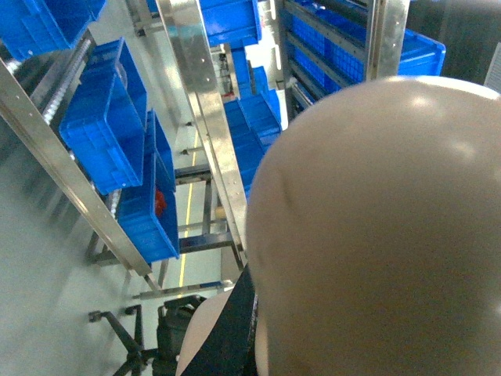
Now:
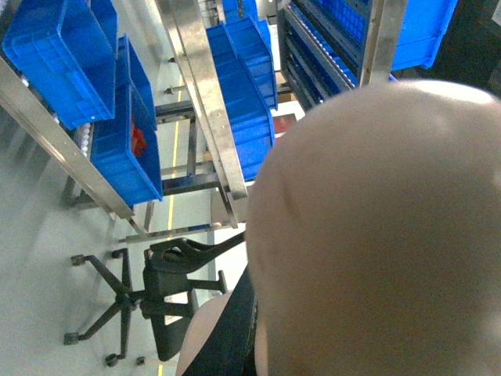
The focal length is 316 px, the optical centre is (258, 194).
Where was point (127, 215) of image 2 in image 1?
[144, 272]
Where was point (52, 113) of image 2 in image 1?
[90, 181]
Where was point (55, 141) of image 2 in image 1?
[90, 205]
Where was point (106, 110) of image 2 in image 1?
[136, 179]
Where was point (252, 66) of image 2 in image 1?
[263, 136]
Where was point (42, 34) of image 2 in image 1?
[92, 120]
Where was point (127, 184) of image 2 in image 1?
[148, 243]
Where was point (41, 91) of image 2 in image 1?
[83, 163]
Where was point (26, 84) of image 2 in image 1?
[72, 158]
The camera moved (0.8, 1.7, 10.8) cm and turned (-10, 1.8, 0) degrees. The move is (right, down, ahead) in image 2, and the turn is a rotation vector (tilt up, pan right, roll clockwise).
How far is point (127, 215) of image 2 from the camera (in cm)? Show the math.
Match in image 1: (144, 272)
Lens distortion: small
Corrected for the turn = (144, 272) rotated by (10, -1.8, 0) degrees = (136, 216)
Shift in x = 136 - 127 = 9 px, too small to triangulate
Depth: about 145.8 cm
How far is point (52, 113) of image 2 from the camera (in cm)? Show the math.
Match in image 1: (90, 181)
Lens distortion: small
Corrected for the turn = (90, 181) rotated by (10, -1.8, 0) degrees = (73, 124)
Shift in x = 73 - 52 = 21 px
Pixels from centre = 73 - 258 = -185 px
Depth = (focal length * move right - pixels from centre * move ahead) / shift = (316 * 0.8 - (-185) * 10.8) / 21 = (252.8 - (-1998)) / 21 = 2250.8 / 21 = 107.2 cm
